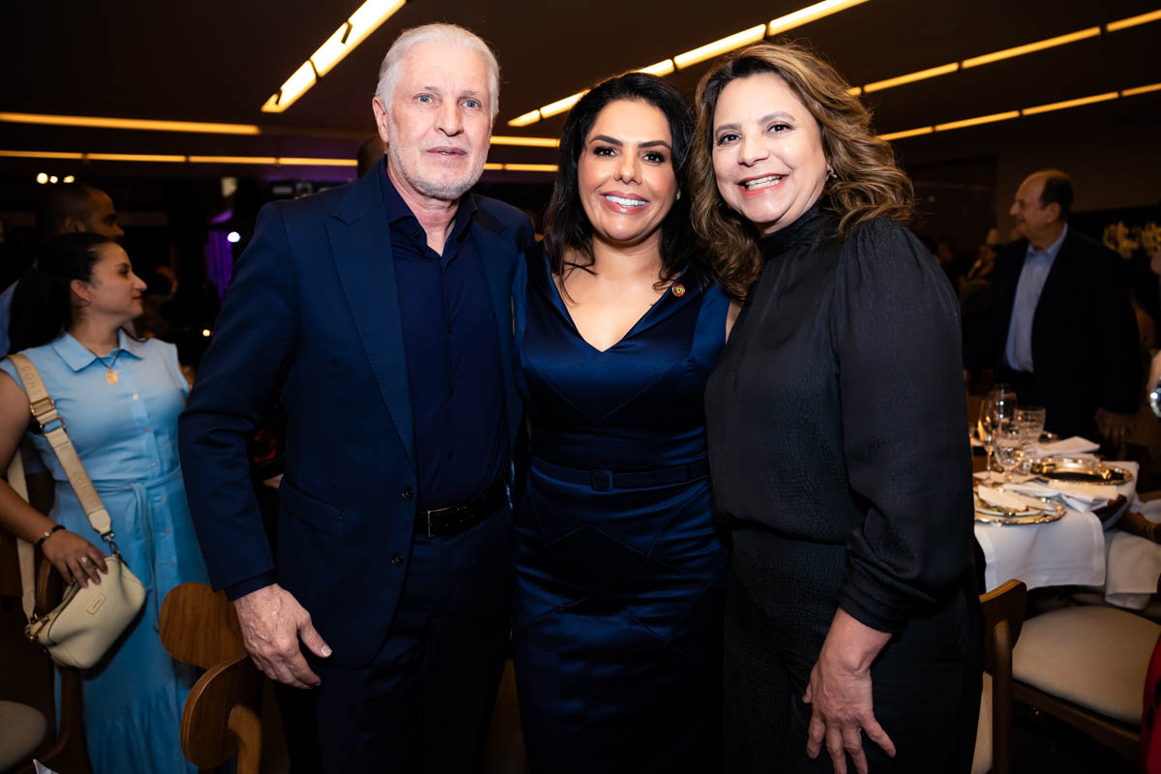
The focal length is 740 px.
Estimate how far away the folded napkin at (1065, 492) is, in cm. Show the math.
Endpoints: (1004, 487), (1119, 495)
Actual span ≈ 39.1 cm
Apparent span = √((1119 - 1004)² + (495 - 487)²) = 115 px
Distance = focal length · actual span / apparent span = 740 · 39.1 / 115 = 251.6 cm
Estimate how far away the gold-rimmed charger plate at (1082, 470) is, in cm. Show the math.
Endpoints: (1032, 465), (1132, 473)
Actual span ≈ 37.6 cm
Apparent span = √((1132 - 1032)² + (473 - 465)²) = 100 px
Distance = focal length · actual span / apparent span = 740 · 37.6 / 100 = 278.2 cm
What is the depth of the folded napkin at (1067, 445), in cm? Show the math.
Endpoints: (1035, 453), (1100, 445)
Actual span ≈ 28.0 cm
Apparent span = √((1100 - 1035)² + (453 - 445)²) = 65 px
Distance = focal length · actual span / apparent span = 740 · 28.0 / 65 = 318.8 cm
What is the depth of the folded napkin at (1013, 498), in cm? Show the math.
Endpoints: (973, 488), (1044, 507)
Actual span ≈ 24.2 cm
Apparent span = √((1044 - 973)² + (507 - 488)²) = 73 px
Distance = focal length · actual span / apparent span = 740 · 24.2 / 73 = 245.3 cm
